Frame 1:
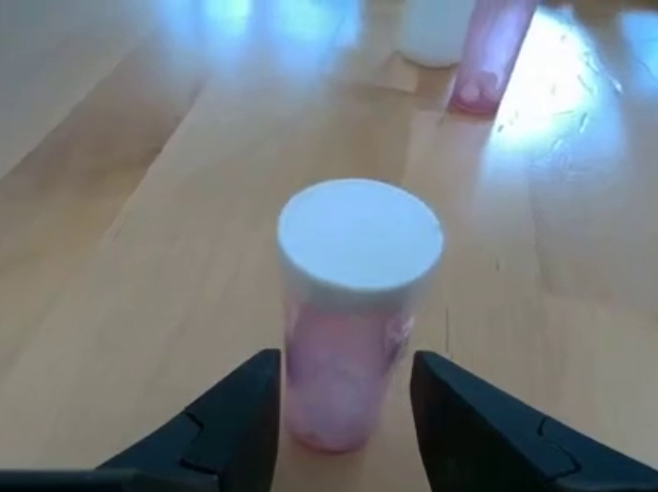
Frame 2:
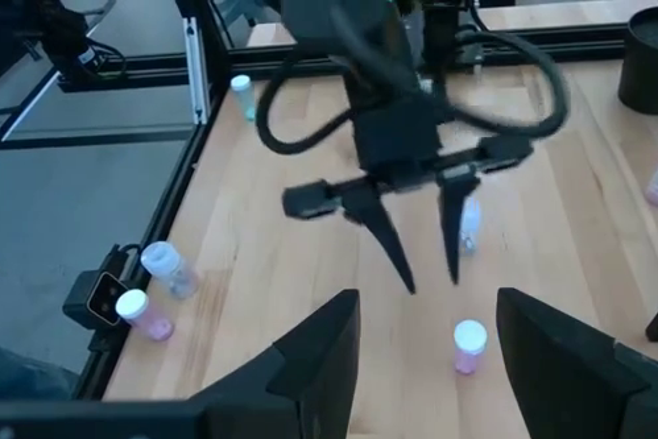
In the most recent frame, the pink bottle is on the left.
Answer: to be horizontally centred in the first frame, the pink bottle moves left.
